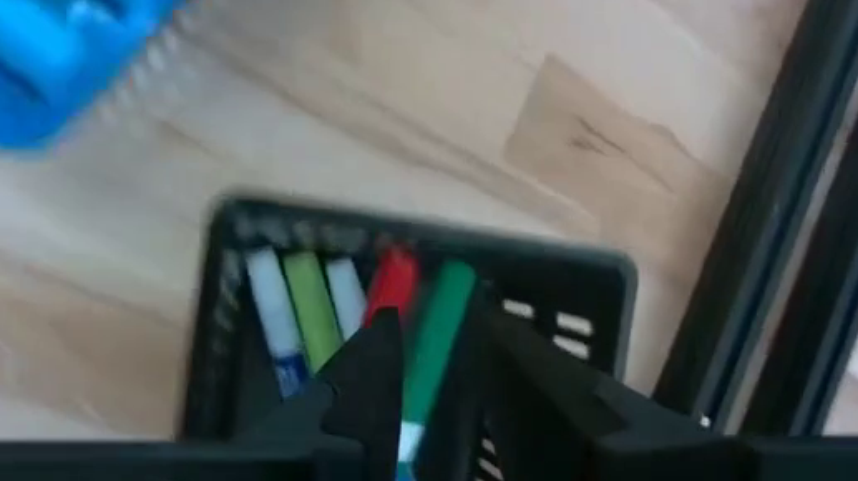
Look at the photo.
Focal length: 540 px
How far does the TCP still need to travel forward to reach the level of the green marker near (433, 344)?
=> 0.035 metres.
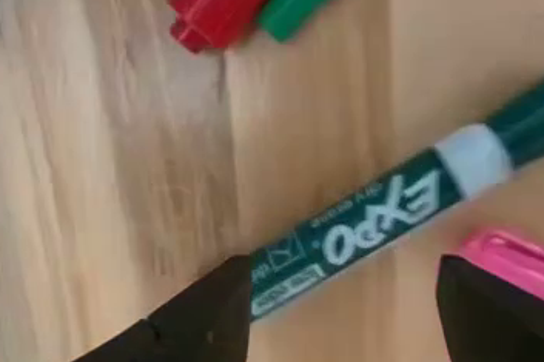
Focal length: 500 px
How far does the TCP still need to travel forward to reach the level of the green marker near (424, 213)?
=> 0.016 metres.
